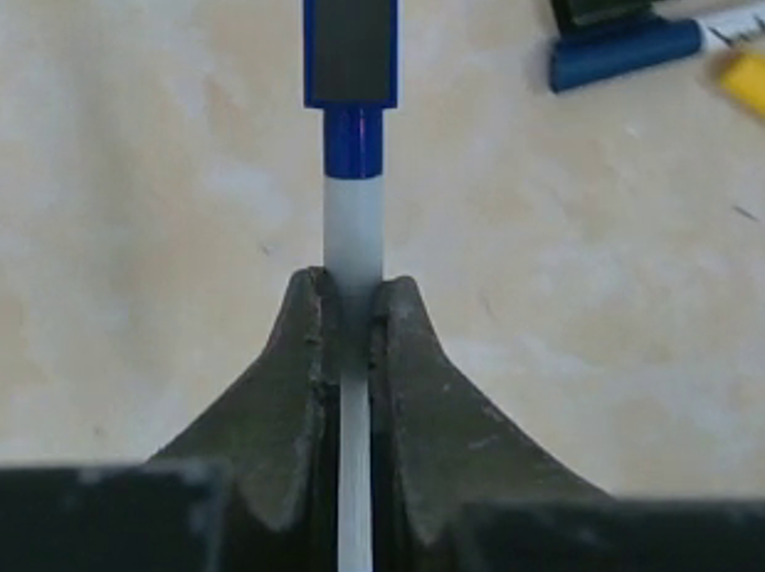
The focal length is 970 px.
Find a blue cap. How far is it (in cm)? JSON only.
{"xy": [583, 60], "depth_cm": 24.7}
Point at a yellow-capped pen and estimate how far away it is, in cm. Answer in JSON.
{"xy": [748, 77], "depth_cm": 25.2}
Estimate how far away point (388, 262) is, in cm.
25.2
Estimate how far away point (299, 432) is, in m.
0.09
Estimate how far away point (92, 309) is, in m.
0.24
